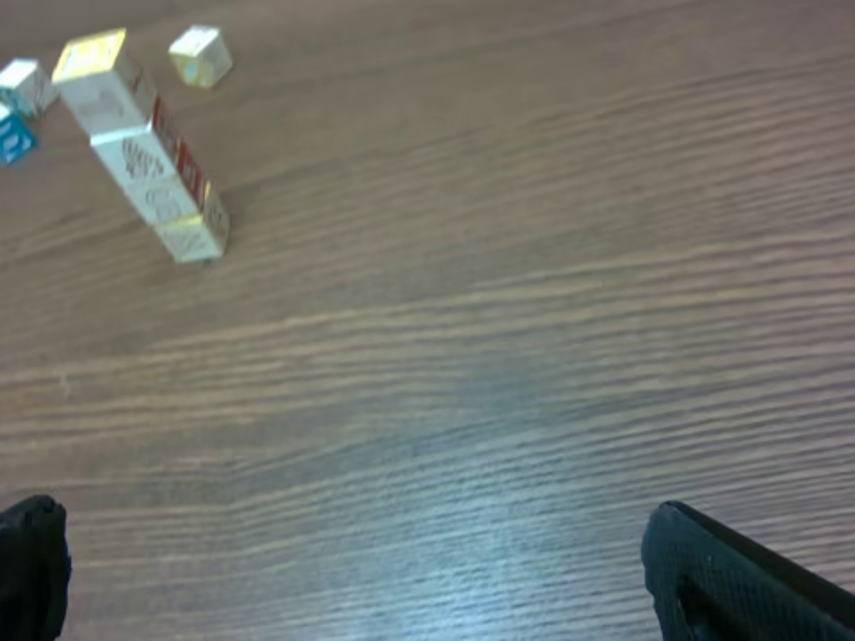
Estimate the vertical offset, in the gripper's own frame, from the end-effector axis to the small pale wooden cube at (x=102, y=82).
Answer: 0.061 m up
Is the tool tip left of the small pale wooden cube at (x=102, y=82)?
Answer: no
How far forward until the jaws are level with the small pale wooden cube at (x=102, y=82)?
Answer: roughly 0.190 m
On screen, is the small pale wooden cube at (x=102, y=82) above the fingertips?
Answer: yes
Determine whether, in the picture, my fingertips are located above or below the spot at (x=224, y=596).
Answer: above
